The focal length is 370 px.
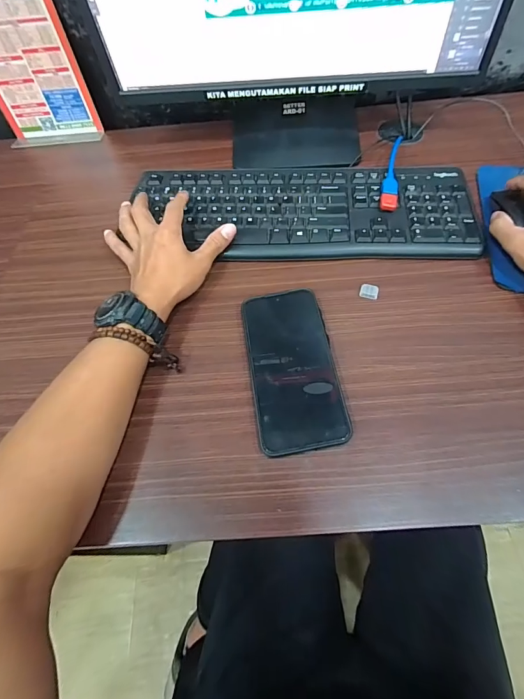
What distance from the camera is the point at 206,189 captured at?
0.466 meters

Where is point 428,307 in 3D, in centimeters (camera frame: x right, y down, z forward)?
(17.6, -4.7, 38.0)

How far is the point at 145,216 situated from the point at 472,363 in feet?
1.256

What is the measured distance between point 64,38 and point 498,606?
4.771ft

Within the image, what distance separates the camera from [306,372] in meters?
0.347

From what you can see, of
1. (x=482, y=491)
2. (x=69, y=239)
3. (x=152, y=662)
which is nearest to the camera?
(x=482, y=491)

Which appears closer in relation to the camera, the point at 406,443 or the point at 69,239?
the point at 406,443

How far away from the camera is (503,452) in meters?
0.316

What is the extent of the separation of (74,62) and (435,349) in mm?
648

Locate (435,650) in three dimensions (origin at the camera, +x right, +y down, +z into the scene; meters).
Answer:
(0.196, 0.331, 0.458)

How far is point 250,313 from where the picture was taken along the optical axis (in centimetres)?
37.8

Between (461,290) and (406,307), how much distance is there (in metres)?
0.065

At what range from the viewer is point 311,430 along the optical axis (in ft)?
1.086

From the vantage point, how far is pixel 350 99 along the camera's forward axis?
576 mm

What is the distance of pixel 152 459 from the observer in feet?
1.114

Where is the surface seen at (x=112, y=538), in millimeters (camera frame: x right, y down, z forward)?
(-119, 147, 319)

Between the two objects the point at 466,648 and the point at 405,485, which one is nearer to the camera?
the point at 405,485

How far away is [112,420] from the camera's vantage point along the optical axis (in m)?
0.314

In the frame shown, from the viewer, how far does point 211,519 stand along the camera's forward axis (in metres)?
0.318

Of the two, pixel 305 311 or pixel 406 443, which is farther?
pixel 305 311

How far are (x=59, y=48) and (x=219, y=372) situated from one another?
0.542 metres

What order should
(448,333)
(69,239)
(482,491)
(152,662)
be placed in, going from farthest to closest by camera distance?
(152,662) > (69,239) > (448,333) > (482,491)

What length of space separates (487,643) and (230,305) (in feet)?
1.634
